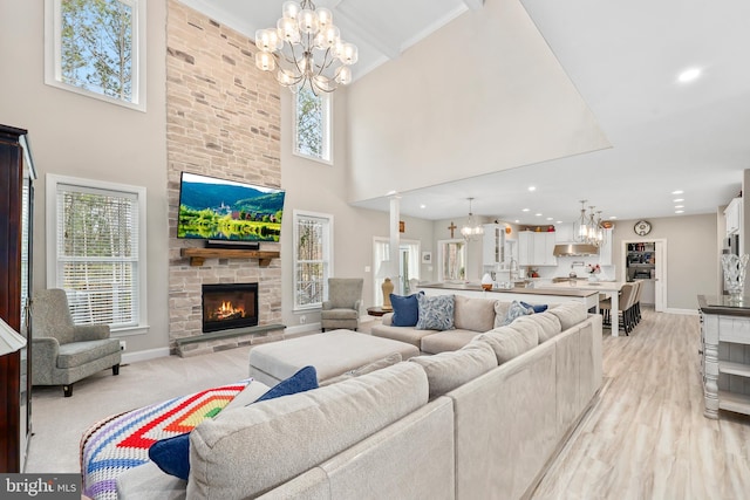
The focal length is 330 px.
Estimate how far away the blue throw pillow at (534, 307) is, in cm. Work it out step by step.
Edges: (519, 302), (548, 305)
Physical size ≈ 28.7 cm
Size in pixels = √((548 − 519)² + (305 − 302)²) = 29 px
Distance from the camera = focal length × physical size / size in pixels = 330 × 28.7 / 29 = 326.6 cm
